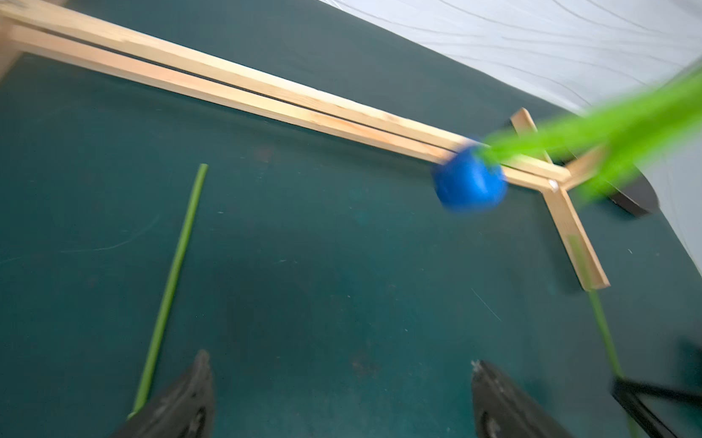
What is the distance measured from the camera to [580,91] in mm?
576

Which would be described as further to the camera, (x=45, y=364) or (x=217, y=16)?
(x=217, y=16)

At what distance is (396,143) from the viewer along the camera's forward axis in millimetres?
314

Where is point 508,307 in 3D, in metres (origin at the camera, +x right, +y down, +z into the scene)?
(0.160, 0.084, 0.293)

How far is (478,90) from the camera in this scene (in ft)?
1.575

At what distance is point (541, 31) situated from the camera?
483 millimetres

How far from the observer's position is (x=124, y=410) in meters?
0.155

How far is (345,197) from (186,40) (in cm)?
22.4

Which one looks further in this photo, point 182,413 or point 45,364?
point 45,364

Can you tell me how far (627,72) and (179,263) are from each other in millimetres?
784

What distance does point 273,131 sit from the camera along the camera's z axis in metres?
0.277

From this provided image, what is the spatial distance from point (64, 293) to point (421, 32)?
21.44 inches

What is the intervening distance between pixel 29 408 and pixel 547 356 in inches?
15.23

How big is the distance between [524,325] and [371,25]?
1.431ft

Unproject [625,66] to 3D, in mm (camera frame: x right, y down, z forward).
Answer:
(508, -265, 533)

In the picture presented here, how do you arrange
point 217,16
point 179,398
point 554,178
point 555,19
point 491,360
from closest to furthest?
1. point 179,398
2. point 491,360
3. point 217,16
4. point 554,178
5. point 555,19

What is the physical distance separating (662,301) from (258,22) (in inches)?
25.32

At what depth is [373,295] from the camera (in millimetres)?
242

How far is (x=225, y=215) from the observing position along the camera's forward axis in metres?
0.223

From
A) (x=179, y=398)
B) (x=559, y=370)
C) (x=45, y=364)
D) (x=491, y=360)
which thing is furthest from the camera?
(x=559, y=370)

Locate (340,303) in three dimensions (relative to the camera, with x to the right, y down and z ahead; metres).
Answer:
(-0.009, 0.063, 0.228)

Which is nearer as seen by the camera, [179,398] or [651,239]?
[179,398]

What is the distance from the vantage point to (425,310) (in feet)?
0.836
